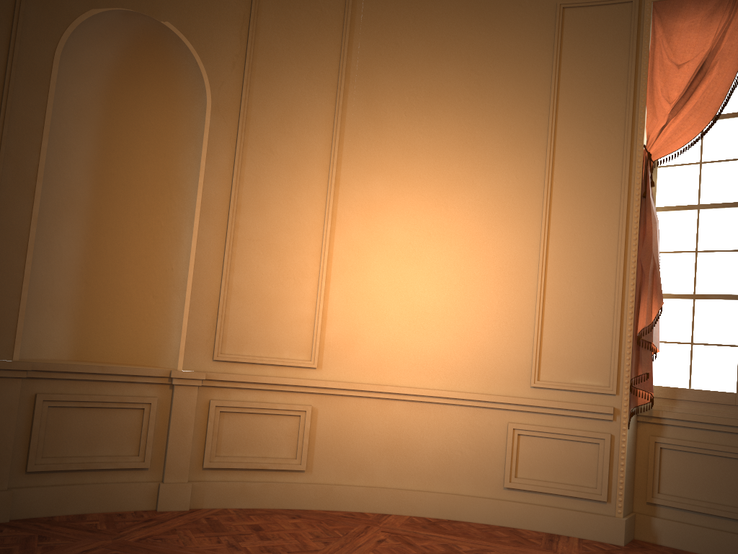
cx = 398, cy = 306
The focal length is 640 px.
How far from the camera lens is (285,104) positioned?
4.53 metres

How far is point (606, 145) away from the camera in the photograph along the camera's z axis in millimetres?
4501

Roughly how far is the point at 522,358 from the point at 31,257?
10.4 feet

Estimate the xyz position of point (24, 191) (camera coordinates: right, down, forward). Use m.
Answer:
(-2.14, -0.66, 3.66)

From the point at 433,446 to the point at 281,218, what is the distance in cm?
193

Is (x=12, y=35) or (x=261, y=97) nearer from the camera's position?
(x=12, y=35)

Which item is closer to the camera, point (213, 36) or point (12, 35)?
point (12, 35)

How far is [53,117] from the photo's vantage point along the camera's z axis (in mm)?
3946

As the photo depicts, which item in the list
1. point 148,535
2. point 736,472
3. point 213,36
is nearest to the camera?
point 148,535

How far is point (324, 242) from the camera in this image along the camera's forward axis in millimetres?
4545

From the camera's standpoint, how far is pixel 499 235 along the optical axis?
15.2 feet

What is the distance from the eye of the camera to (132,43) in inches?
170

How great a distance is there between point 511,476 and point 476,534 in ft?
1.69

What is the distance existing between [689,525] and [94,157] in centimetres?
465

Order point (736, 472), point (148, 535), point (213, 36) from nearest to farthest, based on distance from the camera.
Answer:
point (148, 535), point (736, 472), point (213, 36)

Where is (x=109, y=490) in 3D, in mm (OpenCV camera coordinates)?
(-1768, 1128, 3915)

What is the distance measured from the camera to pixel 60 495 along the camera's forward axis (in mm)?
3754

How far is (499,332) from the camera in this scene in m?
4.56

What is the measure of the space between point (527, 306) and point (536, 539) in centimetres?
156

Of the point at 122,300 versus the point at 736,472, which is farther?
the point at 122,300

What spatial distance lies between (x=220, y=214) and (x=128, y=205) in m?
0.68

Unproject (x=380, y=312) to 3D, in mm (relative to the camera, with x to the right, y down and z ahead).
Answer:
(-132, 44, 4596)

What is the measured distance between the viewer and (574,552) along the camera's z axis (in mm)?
3902
